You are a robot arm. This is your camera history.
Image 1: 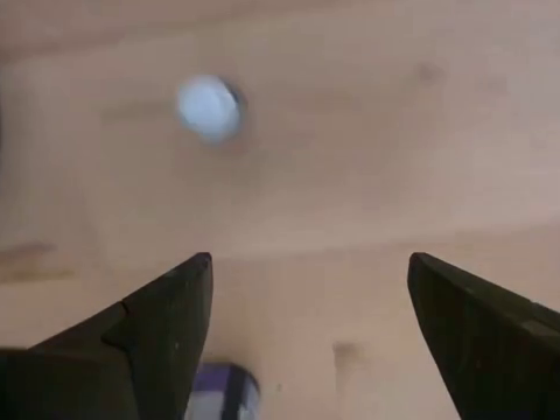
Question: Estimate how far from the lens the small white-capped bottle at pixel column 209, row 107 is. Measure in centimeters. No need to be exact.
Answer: Roughly 11 centimeters.

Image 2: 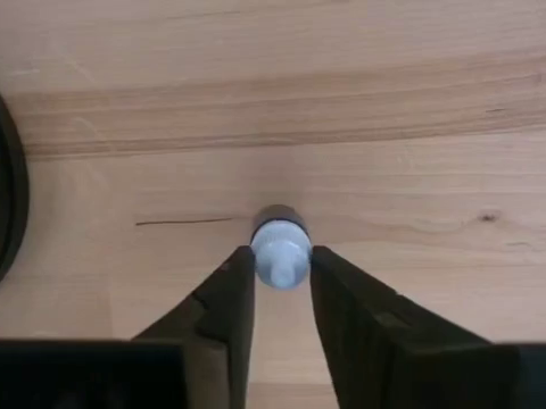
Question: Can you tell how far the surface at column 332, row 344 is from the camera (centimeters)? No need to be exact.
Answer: Roughly 9 centimeters.

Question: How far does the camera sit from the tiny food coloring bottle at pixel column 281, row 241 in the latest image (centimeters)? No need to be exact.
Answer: Roughly 11 centimeters.

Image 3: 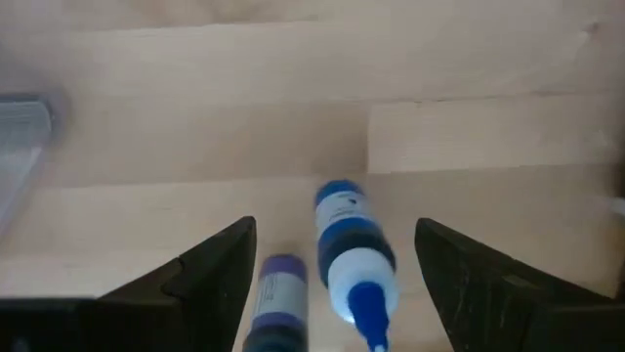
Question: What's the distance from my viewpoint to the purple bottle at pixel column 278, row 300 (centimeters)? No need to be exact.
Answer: Roughly 17 centimeters.

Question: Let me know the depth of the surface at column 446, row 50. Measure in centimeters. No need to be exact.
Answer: Roughly 18 centimeters.

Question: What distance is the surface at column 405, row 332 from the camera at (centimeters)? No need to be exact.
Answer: Roughly 24 centimeters.

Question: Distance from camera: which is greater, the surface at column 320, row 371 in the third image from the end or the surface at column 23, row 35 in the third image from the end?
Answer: The surface at column 320, row 371 in the third image from the end.

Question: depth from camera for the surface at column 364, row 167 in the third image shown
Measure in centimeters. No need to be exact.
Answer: Roughly 20 centimeters.

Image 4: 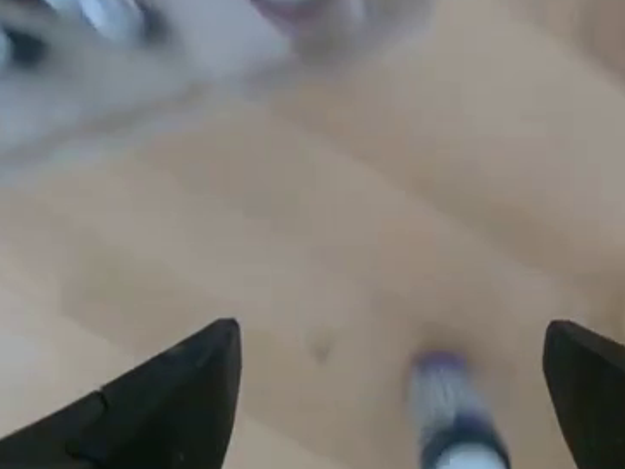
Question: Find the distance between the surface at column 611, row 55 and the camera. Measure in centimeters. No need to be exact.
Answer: Roughly 24 centimeters.

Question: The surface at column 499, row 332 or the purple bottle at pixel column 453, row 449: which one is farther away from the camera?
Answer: The surface at column 499, row 332.

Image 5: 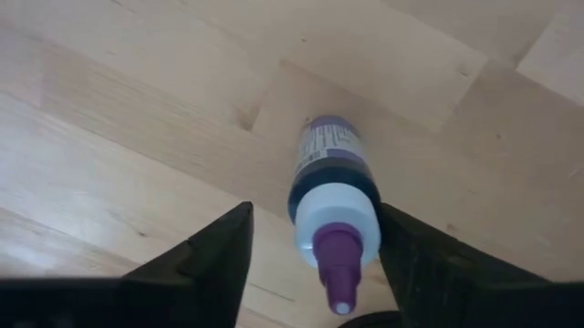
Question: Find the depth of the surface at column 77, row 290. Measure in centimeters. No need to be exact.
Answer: Roughly 3 centimeters.

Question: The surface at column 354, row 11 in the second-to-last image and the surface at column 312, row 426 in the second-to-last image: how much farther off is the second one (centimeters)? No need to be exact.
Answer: Roughly 4 centimeters.

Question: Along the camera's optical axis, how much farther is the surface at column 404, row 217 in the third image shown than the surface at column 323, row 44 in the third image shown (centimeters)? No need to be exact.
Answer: Roughly 3 centimeters.

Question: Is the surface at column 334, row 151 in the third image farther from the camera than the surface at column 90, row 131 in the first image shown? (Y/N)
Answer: Y.

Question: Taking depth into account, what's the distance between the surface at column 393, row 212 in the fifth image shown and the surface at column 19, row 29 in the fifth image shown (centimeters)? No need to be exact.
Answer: Roughly 23 centimeters.

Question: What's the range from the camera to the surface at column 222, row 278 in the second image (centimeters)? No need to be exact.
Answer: Roughly 8 centimeters.

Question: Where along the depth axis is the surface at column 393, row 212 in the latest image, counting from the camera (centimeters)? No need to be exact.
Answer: Roughly 10 centimeters.

